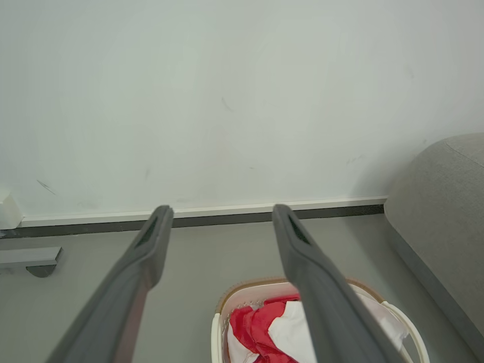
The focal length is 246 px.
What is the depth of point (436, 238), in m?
0.490
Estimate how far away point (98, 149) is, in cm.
60.0
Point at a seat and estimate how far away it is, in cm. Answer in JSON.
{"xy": [473, 211], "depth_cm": 41.9}
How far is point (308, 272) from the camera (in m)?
0.075
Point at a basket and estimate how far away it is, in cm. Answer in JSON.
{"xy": [216, 333], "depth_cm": 36.1}
